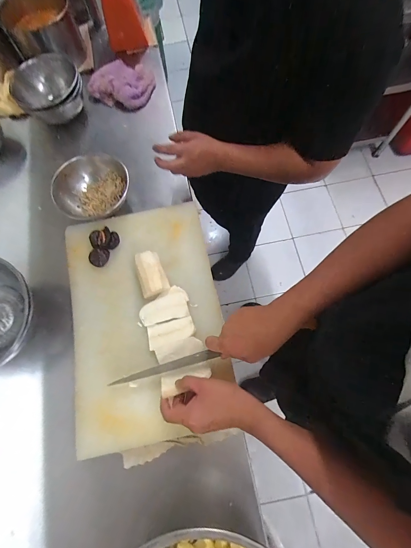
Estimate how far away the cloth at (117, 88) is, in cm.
75.7
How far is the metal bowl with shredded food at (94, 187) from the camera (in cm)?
60.7
